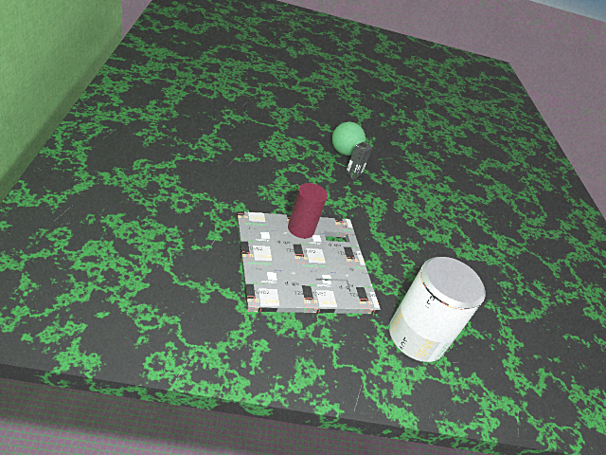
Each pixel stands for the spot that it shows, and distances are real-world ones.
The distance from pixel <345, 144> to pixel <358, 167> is 56 mm.
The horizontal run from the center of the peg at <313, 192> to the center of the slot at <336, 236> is 51 mm.
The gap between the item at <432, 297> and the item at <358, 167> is 271 mm.
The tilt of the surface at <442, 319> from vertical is 0 degrees.
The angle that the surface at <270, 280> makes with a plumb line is 90 degrees.
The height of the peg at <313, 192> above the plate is 66 mm.
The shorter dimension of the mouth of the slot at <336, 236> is 19 mm.
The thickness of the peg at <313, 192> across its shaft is 39 mm.
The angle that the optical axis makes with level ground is 40 degrees.
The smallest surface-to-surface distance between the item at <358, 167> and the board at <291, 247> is 112 mm.
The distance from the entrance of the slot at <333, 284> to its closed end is 4 mm.
